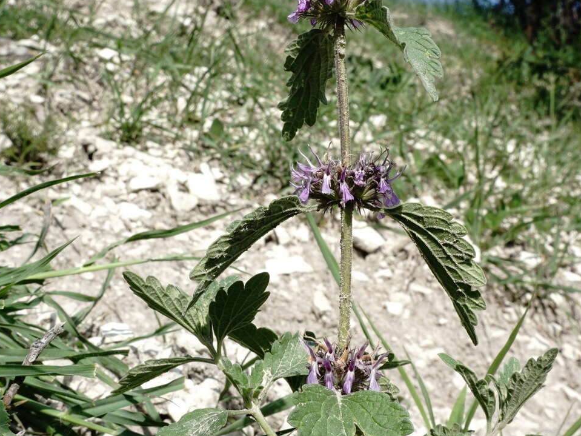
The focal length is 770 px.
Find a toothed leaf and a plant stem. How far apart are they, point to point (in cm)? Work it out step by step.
Toothed leaf: pixel (445, 257), depth ≈ 25.8 cm
Plant stem: pixel (345, 154), depth ≈ 27.2 cm
Difference across the image ≈ 4.8 cm
Depth difference = 27.2 - 25.8 = 1.4 cm
Total distance = sqrt(difference across the image^2 + depth difference^2) = sqrt(4.8^2 + 1.4^2) = 5.0 cm
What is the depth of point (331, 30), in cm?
27.3
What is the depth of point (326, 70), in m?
0.276
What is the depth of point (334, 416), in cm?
24.2
